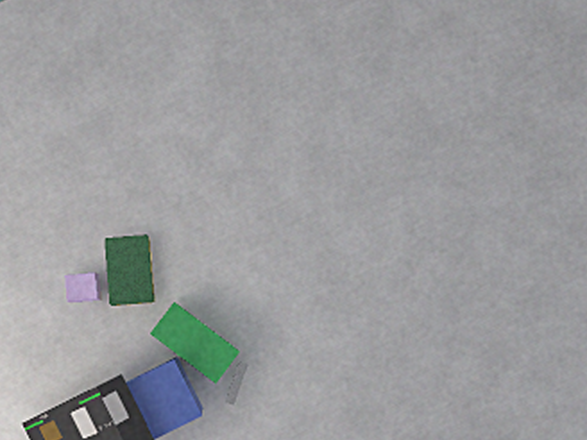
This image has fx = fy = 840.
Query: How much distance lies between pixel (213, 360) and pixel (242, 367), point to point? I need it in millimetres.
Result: 76 mm.
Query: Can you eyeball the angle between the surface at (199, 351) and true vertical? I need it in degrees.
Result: 90 deg.
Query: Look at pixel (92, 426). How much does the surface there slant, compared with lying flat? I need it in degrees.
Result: 43 deg.
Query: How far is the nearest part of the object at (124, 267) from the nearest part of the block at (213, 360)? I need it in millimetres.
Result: 26 mm.
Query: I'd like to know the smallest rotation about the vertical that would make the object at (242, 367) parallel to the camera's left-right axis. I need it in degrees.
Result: 71 deg.
